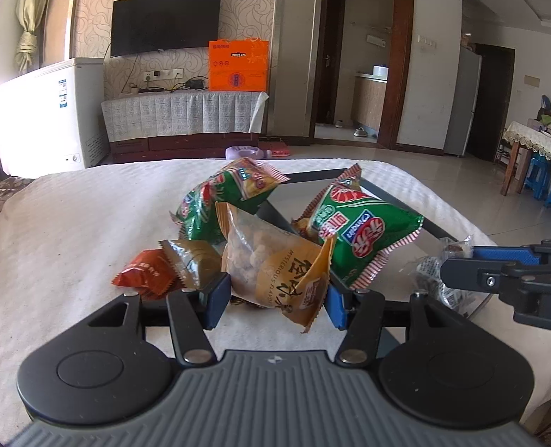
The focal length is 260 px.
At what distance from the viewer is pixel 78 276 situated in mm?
225

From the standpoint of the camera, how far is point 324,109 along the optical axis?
3487mm

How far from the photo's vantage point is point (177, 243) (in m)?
0.232

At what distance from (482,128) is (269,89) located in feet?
11.929

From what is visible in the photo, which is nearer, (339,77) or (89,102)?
(89,102)

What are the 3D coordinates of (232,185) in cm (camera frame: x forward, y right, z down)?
(26.9, -4.5, -3.9)

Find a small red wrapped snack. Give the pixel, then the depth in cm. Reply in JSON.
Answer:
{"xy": [142, 273], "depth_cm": 21.0}

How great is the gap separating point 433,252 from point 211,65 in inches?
71.05

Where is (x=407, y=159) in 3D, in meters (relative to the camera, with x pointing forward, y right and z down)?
(2.404, 1.357, -0.647)

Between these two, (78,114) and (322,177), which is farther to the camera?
(78,114)

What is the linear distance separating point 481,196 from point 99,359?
8.531 feet

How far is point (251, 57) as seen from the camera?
5.010 feet

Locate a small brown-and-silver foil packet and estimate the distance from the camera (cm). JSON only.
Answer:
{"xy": [188, 258], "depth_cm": 22.0}

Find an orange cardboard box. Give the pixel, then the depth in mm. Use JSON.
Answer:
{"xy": [238, 65], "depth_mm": 1567}

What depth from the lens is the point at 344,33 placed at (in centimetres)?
289.5

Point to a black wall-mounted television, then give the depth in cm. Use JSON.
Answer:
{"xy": [165, 23], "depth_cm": 151.8}

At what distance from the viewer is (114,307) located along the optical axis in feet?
0.273

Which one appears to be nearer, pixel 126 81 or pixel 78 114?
pixel 78 114

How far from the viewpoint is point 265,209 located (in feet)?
1.048

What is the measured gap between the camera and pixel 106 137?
181.3 centimetres

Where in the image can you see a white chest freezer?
(47, 112)

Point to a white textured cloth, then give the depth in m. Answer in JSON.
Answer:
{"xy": [83, 221], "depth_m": 0.314}

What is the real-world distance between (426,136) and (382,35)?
5.942ft
